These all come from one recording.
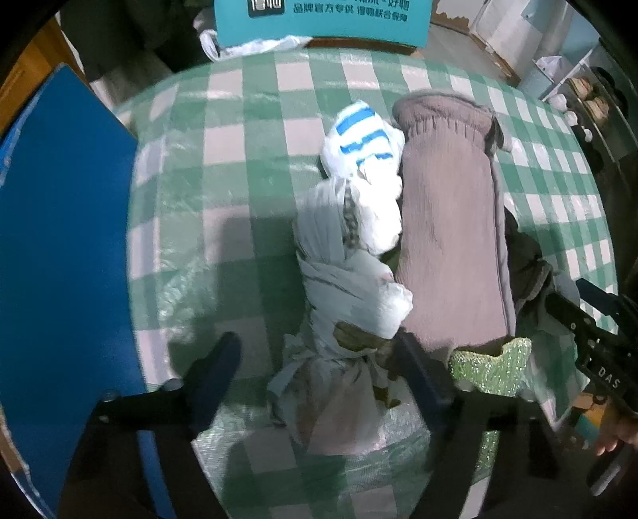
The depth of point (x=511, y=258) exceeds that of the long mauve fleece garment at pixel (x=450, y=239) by 1.0in.
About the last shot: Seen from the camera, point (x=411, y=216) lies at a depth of 4.9in.
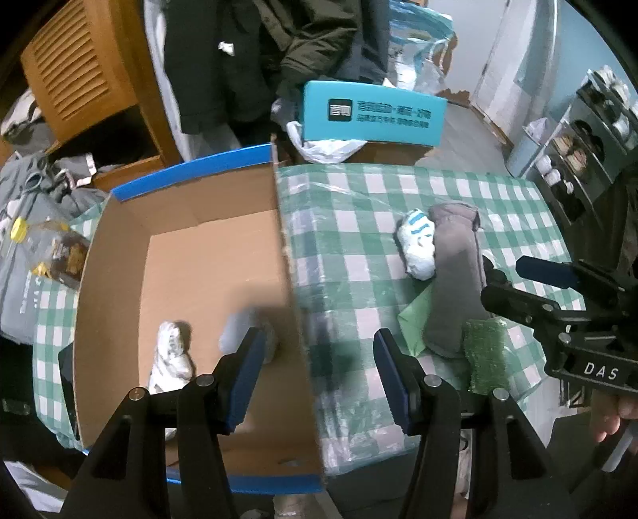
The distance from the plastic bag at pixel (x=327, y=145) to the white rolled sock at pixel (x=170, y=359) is 19.0in.
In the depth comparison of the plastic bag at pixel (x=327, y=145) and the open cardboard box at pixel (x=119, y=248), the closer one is the open cardboard box.
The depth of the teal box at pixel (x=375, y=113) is 17.4in.
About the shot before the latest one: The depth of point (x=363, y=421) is 3.8in.
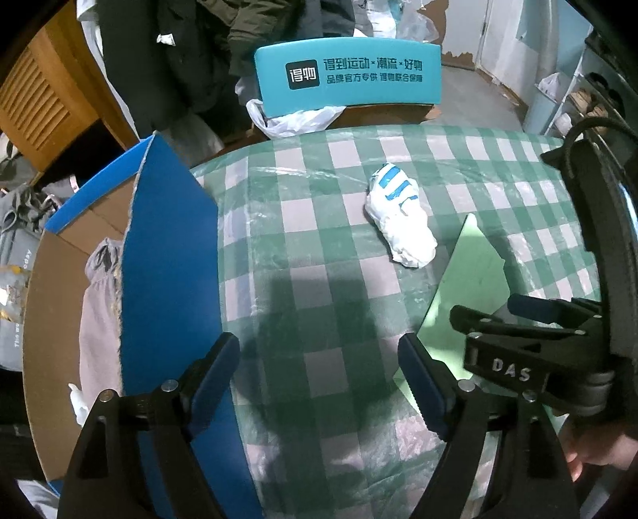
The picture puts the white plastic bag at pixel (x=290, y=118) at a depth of 14.2in.
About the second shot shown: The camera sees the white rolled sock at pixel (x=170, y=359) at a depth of 8.3in.
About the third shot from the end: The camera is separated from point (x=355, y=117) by 4.5in.
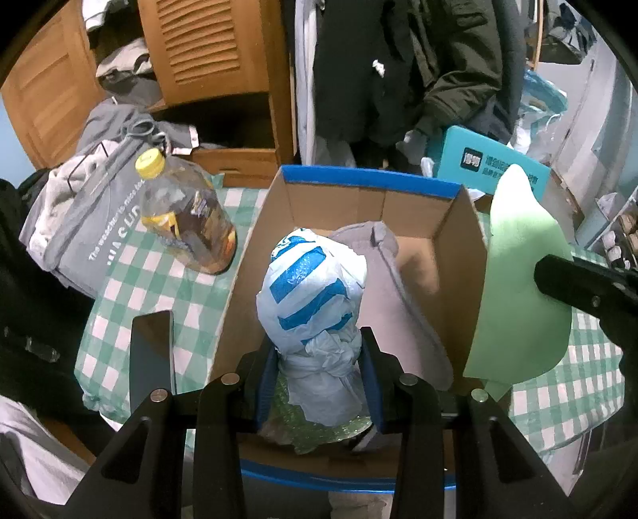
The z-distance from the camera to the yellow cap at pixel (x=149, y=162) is 6.9in.
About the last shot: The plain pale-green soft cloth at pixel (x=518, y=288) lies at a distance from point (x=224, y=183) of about 37.2in.
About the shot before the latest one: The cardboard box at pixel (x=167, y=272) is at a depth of 5.0in.
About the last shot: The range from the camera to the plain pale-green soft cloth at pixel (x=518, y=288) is 3.7in.
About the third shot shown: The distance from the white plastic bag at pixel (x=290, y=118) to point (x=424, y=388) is 16.7in.
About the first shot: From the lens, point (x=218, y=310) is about 5.2in away.
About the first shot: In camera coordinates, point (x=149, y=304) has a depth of 4.9in.
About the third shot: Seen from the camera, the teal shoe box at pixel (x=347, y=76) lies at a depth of 12.5in.
